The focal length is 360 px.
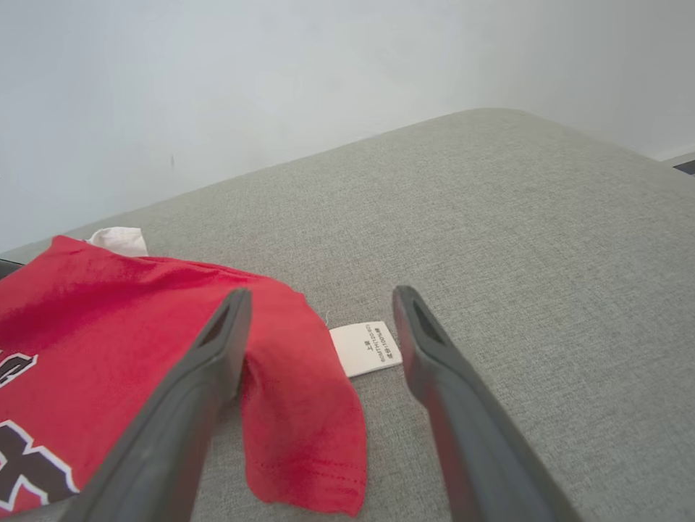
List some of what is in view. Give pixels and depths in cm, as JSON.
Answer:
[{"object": "wall", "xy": [232, 87], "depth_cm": 53.8}]

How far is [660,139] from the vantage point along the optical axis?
2.398ft

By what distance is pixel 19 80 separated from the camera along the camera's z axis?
47.4 cm

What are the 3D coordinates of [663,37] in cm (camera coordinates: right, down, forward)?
(54.3, -38.4, 62.2)

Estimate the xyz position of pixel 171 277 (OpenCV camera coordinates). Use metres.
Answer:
(-0.112, 0.010, 0.220)

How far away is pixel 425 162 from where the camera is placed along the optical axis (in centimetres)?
34.3

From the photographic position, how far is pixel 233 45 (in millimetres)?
511

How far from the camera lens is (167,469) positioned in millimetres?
57

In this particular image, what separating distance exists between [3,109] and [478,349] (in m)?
0.691

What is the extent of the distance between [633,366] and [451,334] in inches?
3.16

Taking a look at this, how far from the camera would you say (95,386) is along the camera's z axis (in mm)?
180

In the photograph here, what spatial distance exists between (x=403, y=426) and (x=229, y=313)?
0.100 meters

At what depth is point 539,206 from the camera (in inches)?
10.04

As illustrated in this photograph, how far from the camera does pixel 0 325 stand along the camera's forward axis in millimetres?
200

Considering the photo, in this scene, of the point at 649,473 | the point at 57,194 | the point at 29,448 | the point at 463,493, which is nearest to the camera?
the point at 463,493

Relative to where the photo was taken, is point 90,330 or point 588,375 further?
point 90,330

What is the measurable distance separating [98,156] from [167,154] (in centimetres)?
10.4

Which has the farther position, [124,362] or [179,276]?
[179,276]
